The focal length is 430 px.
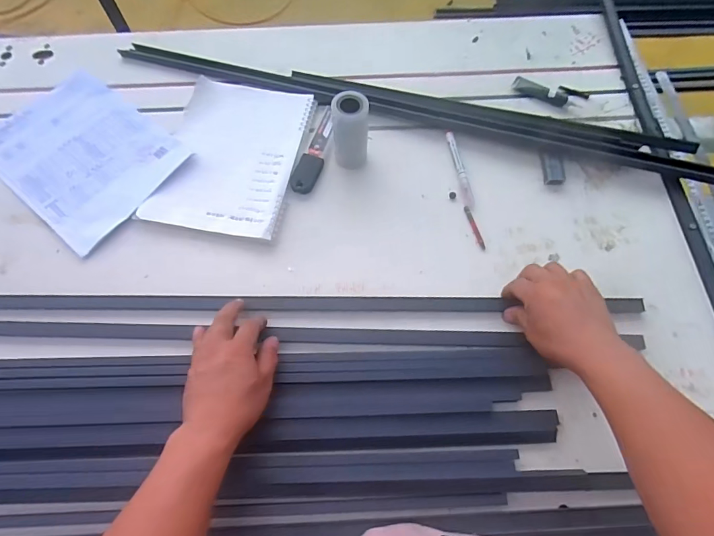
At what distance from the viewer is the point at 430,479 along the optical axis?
0.486 metres

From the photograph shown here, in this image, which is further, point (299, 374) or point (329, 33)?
point (329, 33)

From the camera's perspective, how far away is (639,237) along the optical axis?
1.928ft

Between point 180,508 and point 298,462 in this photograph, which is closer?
point 180,508

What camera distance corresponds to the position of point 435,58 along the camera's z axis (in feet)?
2.381

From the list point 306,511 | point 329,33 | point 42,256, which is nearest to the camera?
point 306,511

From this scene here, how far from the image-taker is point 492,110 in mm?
680

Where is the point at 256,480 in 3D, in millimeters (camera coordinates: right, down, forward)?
(-106, 224, 454)

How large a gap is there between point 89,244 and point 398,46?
577 mm

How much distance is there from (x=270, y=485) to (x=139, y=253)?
342mm

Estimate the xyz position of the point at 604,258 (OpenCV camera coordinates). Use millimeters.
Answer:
(337, -13, 586)

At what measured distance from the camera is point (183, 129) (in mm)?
643

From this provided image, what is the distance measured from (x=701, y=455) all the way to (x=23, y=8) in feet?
9.721

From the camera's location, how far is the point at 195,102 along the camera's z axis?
658 millimetres

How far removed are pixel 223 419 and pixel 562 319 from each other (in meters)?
0.353

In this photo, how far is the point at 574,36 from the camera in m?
0.730

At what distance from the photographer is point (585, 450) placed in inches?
18.98

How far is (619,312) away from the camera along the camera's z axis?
0.563m

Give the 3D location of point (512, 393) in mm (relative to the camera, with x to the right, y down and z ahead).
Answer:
(180, 145, 496)

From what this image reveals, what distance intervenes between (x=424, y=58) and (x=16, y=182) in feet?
2.154

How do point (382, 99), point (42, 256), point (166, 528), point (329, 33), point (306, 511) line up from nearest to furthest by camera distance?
point (166, 528)
point (306, 511)
point (42, 256)
point (382, 99)
point (329, 33)

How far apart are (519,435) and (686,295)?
299 mm

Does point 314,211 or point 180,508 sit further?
point 314,211
